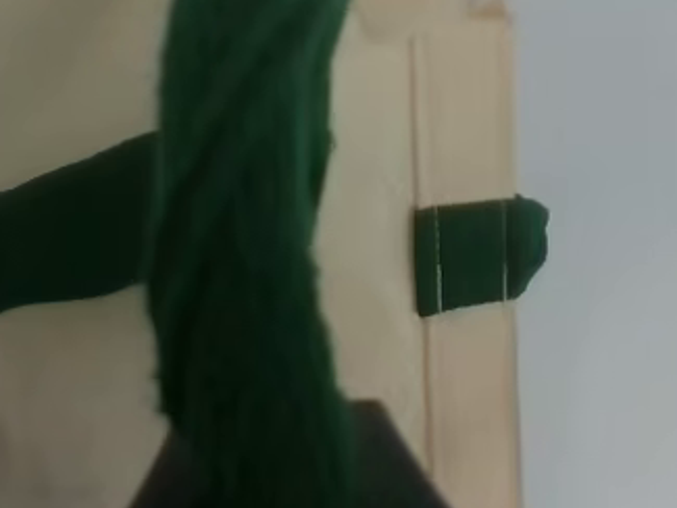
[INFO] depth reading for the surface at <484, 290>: 0.478 metres
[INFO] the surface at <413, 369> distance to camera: 0.464 metres
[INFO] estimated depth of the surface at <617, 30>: 0.517 metres
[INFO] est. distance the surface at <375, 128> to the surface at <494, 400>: 0.110 metres
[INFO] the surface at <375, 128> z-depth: 0.466 metres
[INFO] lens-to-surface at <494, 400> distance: 0.478 metres
